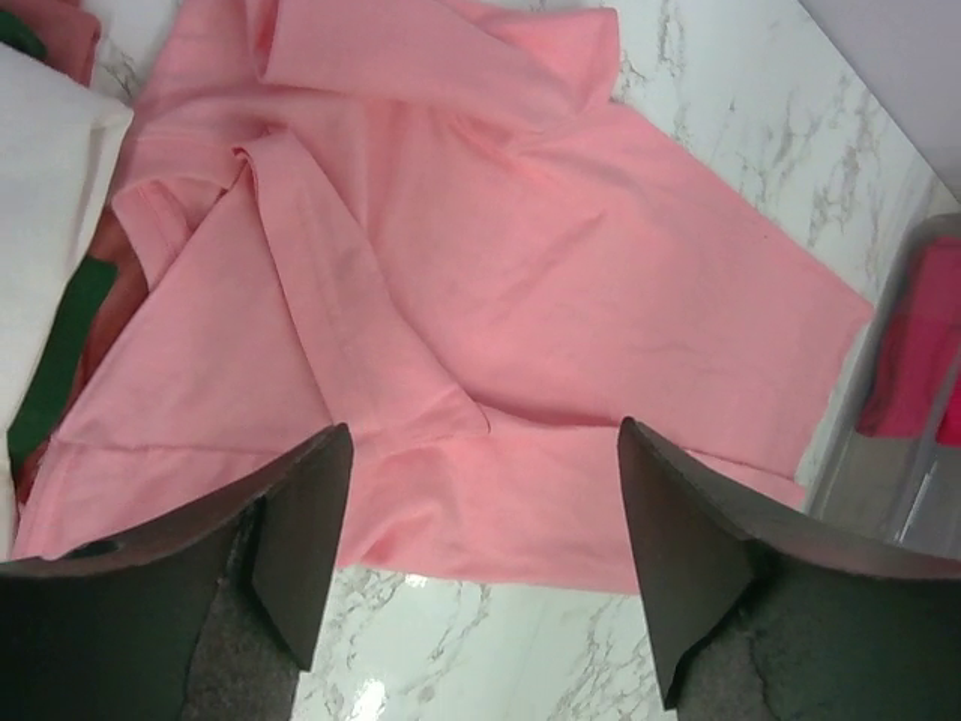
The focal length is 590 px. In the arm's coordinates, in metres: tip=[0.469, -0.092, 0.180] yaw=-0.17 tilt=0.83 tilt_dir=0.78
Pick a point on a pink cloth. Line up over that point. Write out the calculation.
Pink cloth: at (401, 224)
Spot straight below the gripper: (306, 335)
Offset right in the image ≈ 0.052 m
Offset up in the image ≈ 0.051 m
Image right, in the arm's axes = (cos(yaw), sin(yaw)) = (cos(-0.17), sin(-0.17)) = (0.986, -0.169)
Image up, in the arm's axes = (-sin(yaw), cos(yaw)) = (0.169, 0.986)
Move = offset right × image right + offset up × image up = 0.052 × (0.986, -0.169) + 0.051 × (0.169, 0.986) = (0.060, 0.041) m
Goal = tip + move = (0.469, -0.092) + (0.060, 0.041) = (0.529, -0.051) m
Length of the move = √(0.060² + 0.041²) = 0.073 m
Already lined up (within 0.02 m)? 0.073 ≥ 0.02, so no
